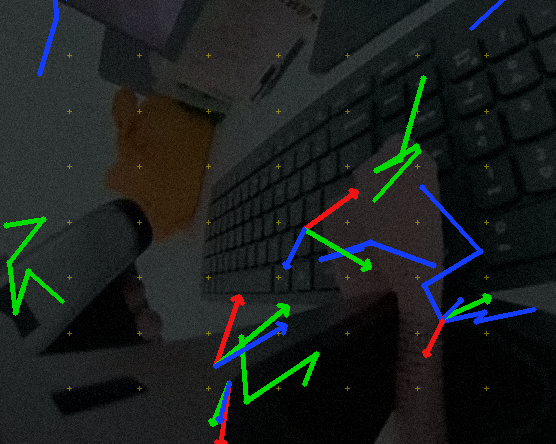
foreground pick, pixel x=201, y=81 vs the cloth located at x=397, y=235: the cloth located at x=397, y=235
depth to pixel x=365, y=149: 144 millimeters
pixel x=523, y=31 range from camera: 70 millimeters
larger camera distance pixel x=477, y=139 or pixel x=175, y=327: pixel x=175, y=327
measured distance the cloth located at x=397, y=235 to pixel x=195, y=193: 485 millimeters
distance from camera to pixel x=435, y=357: 90 millimeters
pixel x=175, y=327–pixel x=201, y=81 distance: 393 millimeters
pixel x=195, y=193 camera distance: 547 millimeters
